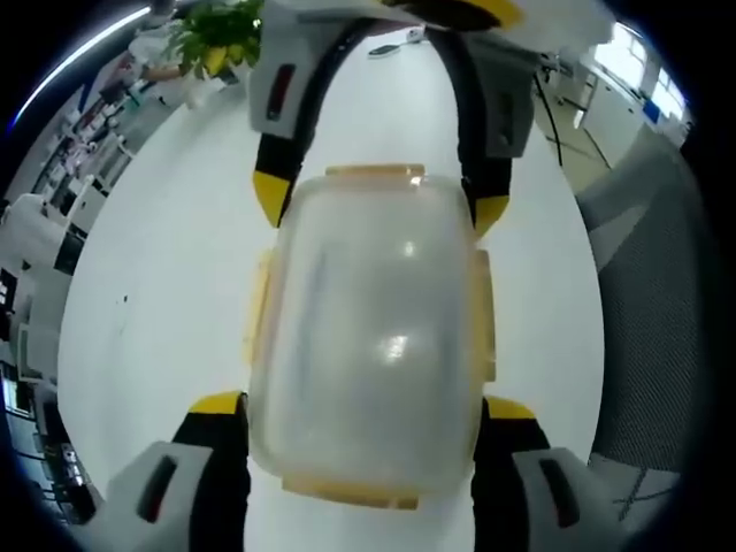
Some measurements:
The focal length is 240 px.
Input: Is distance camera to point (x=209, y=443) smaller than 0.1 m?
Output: yes
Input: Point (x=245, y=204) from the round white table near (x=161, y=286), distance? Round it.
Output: ~15 cm
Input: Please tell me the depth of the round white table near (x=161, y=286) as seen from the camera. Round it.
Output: ~23 cm
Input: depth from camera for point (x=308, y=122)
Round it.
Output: ~9 cm
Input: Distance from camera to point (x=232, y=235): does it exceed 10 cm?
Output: yes
